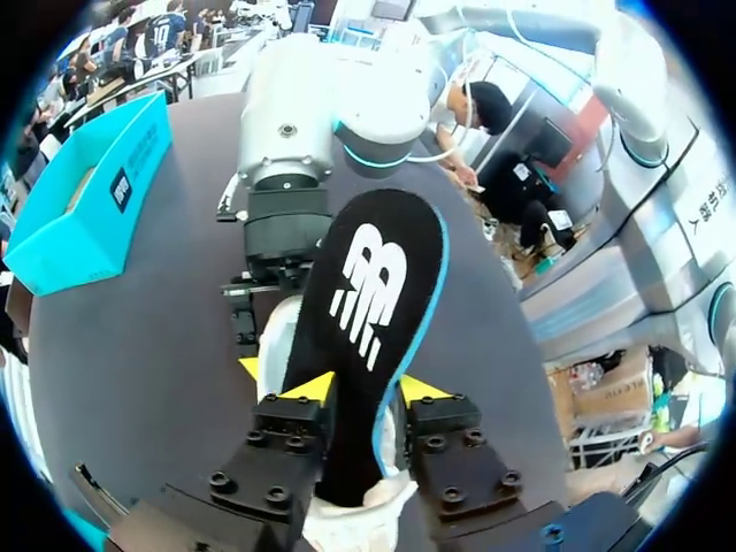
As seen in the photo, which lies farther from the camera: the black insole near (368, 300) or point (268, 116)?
Point (268, 116)
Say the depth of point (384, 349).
95 millimeters
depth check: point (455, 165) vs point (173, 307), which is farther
Point (455, 165)
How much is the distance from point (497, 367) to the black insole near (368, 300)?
315 millimeters
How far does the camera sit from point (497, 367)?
316 millimeters
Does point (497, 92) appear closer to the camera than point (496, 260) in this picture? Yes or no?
No
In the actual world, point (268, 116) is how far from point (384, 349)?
210 millimeters
